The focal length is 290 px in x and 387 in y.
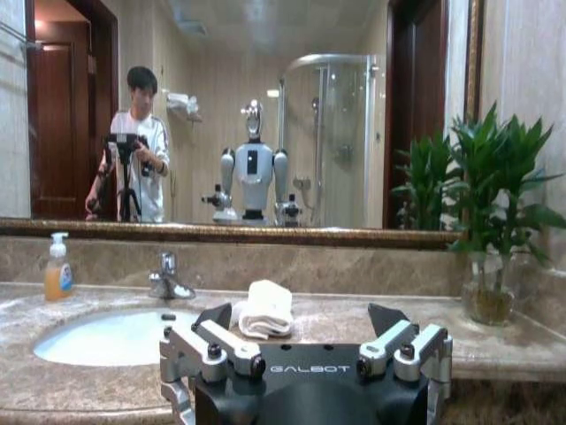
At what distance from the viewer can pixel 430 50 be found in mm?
1760

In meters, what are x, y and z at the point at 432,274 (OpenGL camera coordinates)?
(0.530, -0.158, -1.023)

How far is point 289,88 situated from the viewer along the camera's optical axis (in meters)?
3.43

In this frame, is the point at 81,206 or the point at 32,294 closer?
the point at 32,294

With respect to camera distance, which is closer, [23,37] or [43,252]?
[43,252]

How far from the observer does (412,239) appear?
1.01 meters

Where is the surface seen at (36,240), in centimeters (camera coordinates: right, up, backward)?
(-92.7, -7.0, -105.3)

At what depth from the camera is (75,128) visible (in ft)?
7.76

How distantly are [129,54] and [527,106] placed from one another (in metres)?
2.77

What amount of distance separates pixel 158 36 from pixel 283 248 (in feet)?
7.62

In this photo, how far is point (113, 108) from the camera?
2348 mm

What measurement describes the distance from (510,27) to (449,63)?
37.6cm

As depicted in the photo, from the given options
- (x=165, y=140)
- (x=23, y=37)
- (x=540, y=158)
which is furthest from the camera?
(x=165, y=140)

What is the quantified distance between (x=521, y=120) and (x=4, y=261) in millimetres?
1863

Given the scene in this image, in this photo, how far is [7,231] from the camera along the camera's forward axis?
3.458 ft

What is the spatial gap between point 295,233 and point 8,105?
1.71 metres

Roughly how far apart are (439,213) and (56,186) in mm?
2844

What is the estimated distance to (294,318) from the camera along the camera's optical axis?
2.754ft

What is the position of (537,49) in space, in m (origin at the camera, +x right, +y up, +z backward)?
(0.785, 0.388, -0.883)

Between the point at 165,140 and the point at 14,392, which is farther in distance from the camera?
the point at 165,140

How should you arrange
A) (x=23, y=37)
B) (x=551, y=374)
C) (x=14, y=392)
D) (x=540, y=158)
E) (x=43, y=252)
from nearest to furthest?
(x=14, y=392) → (x=551, y=374) → (x=540, y=158) → (x=43, y=252) → (x=23, y=37)

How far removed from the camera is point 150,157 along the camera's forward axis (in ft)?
6.72

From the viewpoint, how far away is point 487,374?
649 millimetres
